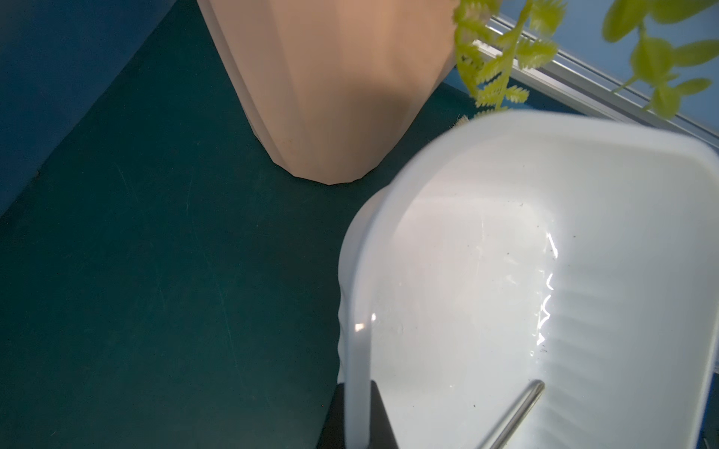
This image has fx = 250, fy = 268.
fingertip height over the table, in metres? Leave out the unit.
0.128
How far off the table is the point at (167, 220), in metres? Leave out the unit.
0.000
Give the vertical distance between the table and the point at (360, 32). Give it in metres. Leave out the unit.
0.151
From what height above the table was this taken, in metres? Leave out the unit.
0.231
